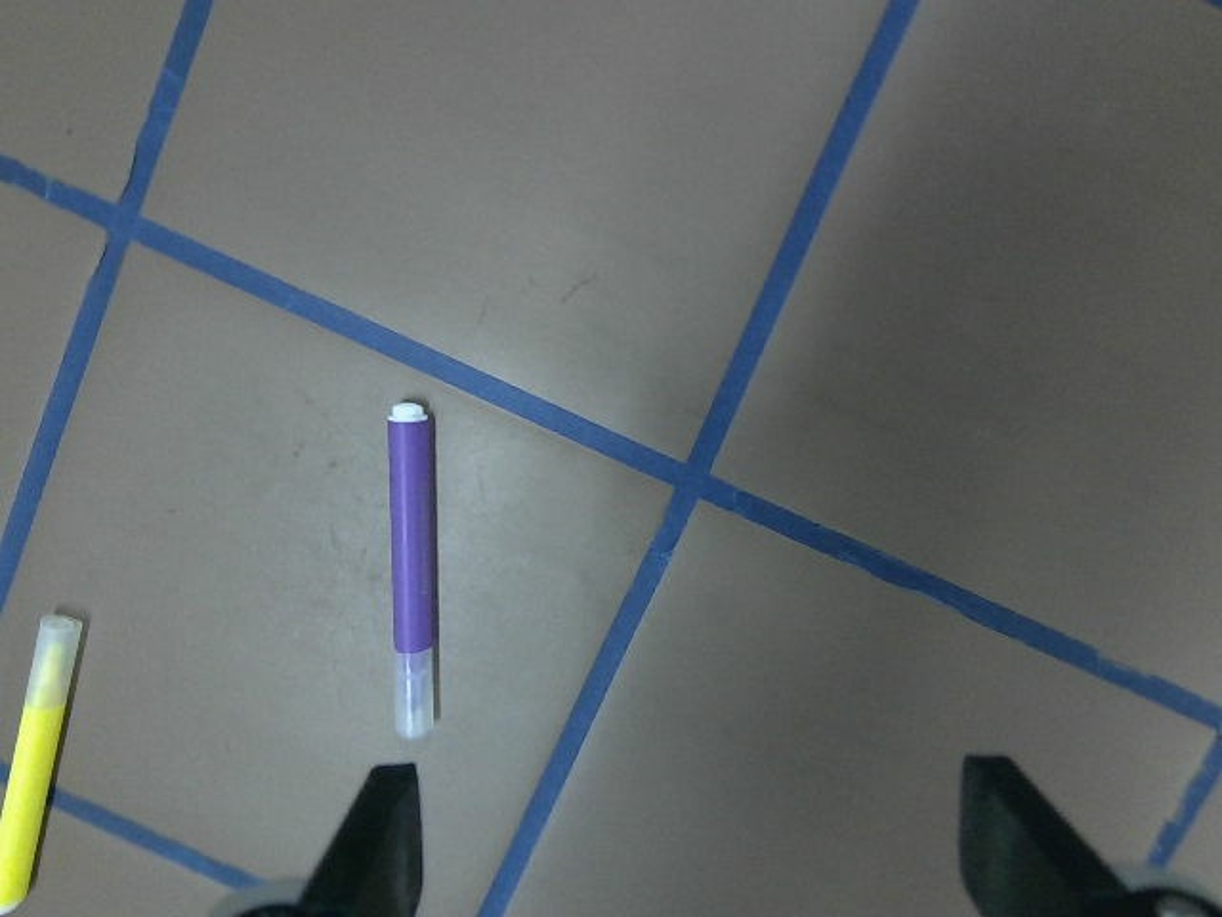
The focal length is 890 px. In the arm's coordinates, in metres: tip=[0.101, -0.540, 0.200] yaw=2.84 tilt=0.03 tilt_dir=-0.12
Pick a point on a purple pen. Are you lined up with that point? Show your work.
Purple pen: pixel (409, 425)
Going straight down, the gripper lands at: (663, 547)
Offset right in the image ≈ -0.096 m
Offset up in the image ≈ 0.053 m
Image right, in the arm's axes = (cos(yaw), sin(yaw)) = (cos(2.84), sin(2.84)) = (-0.955, 0.297)
Image up, in the arm's axes = (-sin(yaw), cos(yaw)) = (-0.297, -0.955)
Move = offset right × image right + offset up × image up = -0.096 × (-0.955, 0.297) + 0.053 × (-0.297, -0.955) = (0.076, -0.079) m
Goal = tip + move = (0.101, -0.540) + (0.076, -0.079) = (0.177, -0.619) m
Length of the move = √(0.076² + (-0.079)²) = 0.110 m
Lined up (within 0.02 m)? 0.110 ≥ 0.02, so no
